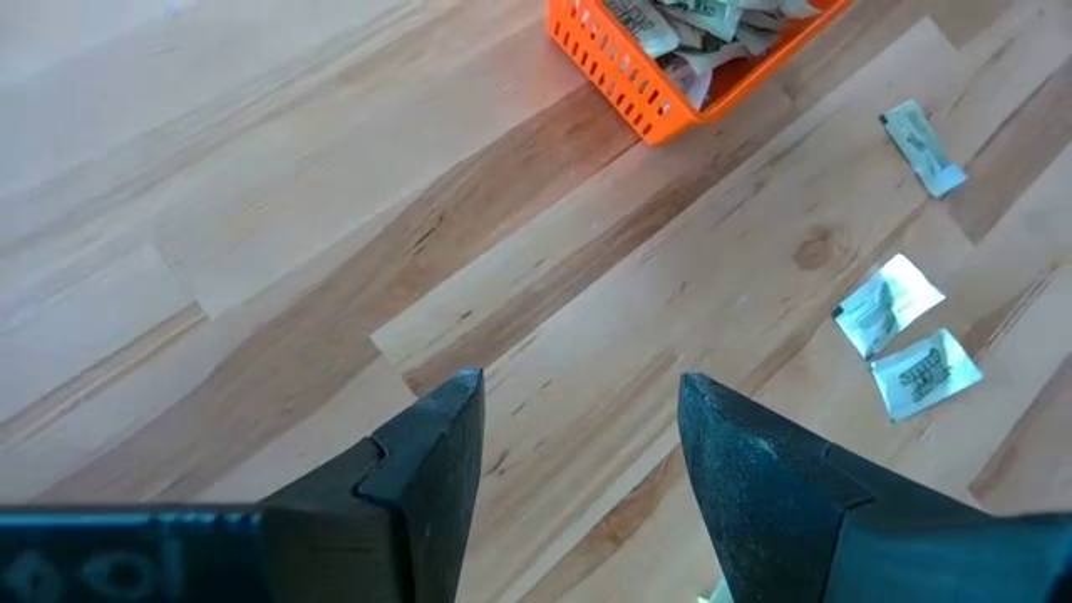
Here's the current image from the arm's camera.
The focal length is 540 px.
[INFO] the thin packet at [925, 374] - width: 3.5 centimeters
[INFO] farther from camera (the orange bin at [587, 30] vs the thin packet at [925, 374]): the thin packet
